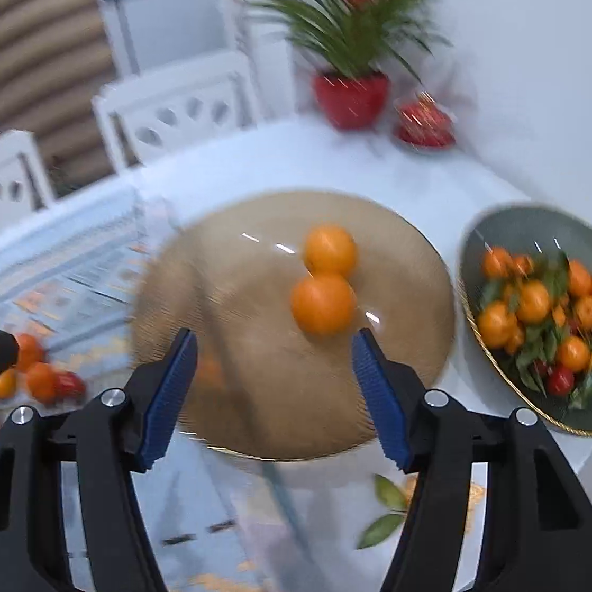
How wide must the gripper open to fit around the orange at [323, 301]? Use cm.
Close to 5.7 cm.

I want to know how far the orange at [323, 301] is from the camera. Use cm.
That's 26.9 cm.

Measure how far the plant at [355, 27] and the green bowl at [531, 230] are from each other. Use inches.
I get 16.6 in.

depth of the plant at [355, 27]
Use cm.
44.4 cm.

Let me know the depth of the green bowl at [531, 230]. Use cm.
It's roughly 28.6 cm from the lens.

